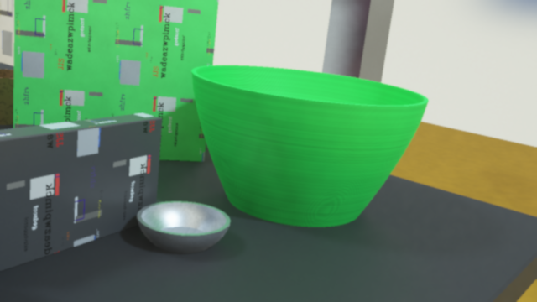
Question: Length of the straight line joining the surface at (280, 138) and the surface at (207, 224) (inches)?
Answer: approximately 3.1 inches

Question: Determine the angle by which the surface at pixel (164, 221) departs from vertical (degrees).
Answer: approximately 39 degrees

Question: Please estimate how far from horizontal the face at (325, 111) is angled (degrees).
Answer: approximately 81 degrees

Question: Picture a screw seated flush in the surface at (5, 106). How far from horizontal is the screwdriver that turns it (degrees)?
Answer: approximately 2 degrees

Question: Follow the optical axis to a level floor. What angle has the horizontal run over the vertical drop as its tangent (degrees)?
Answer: approximately 76 degrees

